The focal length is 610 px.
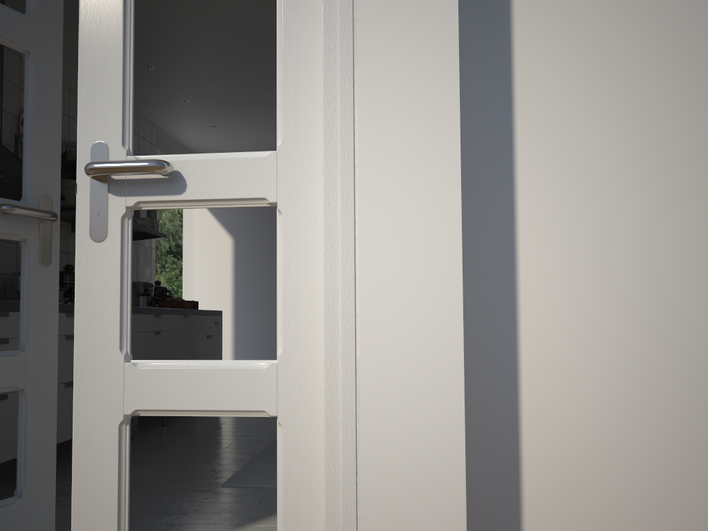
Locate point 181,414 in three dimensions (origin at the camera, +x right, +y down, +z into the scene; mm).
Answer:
(-362, 263, 1287)

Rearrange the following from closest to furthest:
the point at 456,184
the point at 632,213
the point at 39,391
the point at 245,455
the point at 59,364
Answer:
the point at 456,184
the point at 632,213
the point at 39,391
the point at 59,364
the point at 245,455

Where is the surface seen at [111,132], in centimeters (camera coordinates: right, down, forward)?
(-52, -34, 132)

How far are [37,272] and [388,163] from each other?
4.02 feet

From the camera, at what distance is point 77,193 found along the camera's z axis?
1321 mm

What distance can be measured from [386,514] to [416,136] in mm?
728

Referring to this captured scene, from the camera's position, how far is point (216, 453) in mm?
3465

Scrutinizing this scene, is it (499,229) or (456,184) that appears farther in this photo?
(499,229)

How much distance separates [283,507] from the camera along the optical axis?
124 cm

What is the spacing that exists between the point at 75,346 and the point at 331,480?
615 millimetres

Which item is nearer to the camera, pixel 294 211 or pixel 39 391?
pixel 294 211

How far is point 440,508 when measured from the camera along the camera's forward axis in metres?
1.16

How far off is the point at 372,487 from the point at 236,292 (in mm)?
5588

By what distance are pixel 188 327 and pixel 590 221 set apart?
3852mm

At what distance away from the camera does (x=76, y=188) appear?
1.34m

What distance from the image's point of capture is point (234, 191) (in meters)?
1.28

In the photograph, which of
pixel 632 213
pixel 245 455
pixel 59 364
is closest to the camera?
pixel 632 213

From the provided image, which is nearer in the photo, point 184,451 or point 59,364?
point 59,364

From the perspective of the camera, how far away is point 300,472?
4.08 feet

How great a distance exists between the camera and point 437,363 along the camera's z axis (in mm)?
1169

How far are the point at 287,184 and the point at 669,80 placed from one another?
2.86ft

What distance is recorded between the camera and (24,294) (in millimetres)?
1816

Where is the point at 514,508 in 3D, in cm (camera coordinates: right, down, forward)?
(35, 48, 134)
